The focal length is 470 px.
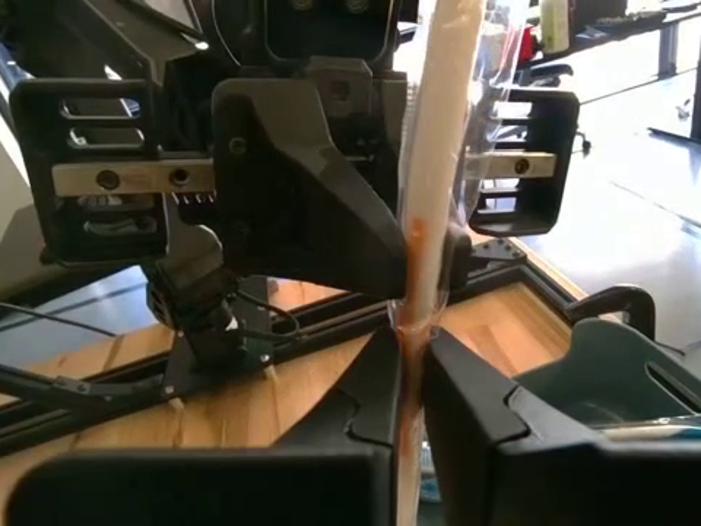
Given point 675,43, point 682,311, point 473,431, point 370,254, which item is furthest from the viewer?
point 675,43

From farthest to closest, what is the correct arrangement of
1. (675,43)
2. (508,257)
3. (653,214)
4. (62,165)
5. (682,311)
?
(675,43) → (653,214) → (682,311) → (508,257) → (62,165)

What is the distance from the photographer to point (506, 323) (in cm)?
50.1

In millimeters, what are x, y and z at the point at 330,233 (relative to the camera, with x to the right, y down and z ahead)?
(-4, -7, 109)

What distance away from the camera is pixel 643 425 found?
0.292 metres

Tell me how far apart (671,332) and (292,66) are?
5.910 feet

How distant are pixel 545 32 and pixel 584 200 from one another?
91.8 cm

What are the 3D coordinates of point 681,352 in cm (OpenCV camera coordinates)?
(106.5, 28.9, 146.5)

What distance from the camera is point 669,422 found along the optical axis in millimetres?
286

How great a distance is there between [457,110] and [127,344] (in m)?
0.685

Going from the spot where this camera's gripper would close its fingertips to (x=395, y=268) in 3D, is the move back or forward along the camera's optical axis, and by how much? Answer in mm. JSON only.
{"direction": "back", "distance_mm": 18}

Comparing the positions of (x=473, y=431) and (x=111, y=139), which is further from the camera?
(x=111, y=139)

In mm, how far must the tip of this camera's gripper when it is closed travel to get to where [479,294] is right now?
471

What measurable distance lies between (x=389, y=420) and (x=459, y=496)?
0.021 m

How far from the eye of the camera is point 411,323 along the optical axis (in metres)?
0.093

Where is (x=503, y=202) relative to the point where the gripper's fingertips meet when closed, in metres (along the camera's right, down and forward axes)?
(0.047, -0.043, 0.082)

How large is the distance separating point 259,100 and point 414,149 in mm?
64

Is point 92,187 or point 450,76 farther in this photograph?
point 92,187

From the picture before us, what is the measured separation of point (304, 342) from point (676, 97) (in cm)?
384.0

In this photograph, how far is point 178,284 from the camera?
0.471 m

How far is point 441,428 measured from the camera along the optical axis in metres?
0.082

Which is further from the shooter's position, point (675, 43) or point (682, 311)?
point (675, 43)

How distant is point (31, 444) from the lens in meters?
0.530

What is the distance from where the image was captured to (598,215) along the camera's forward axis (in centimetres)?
232.8

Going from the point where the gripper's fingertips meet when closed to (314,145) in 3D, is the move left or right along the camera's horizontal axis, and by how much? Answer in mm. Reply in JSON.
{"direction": "left", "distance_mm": 25}

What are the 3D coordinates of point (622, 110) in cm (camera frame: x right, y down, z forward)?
(198.5, -111.2, 333.6)

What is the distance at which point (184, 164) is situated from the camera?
14.8cm
